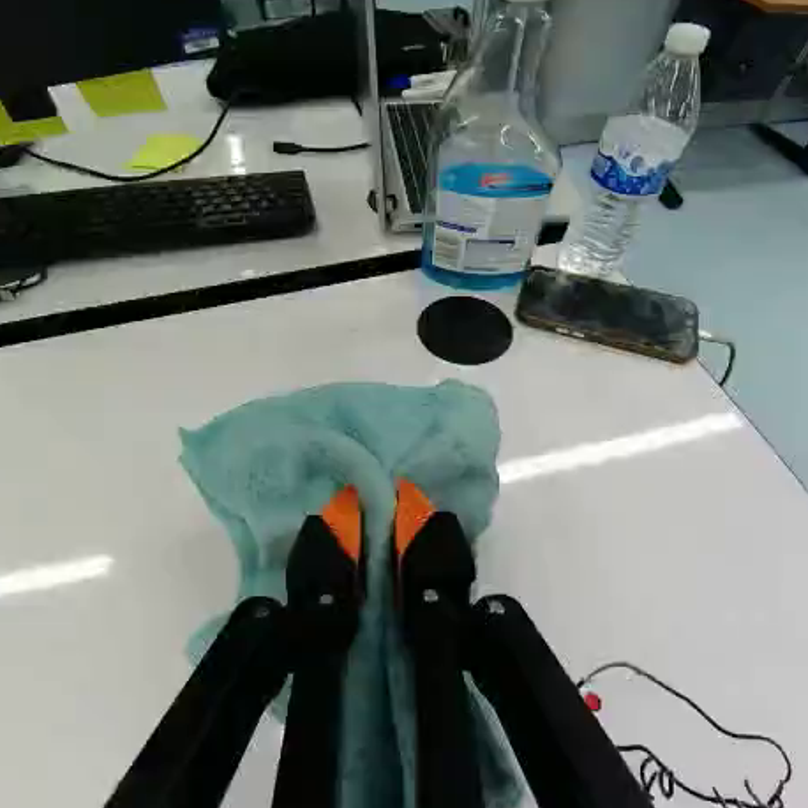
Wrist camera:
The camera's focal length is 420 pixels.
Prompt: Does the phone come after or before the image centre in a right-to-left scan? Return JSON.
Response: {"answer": "before"}

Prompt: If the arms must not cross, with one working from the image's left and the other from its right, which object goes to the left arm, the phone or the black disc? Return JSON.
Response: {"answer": "the black disc"}

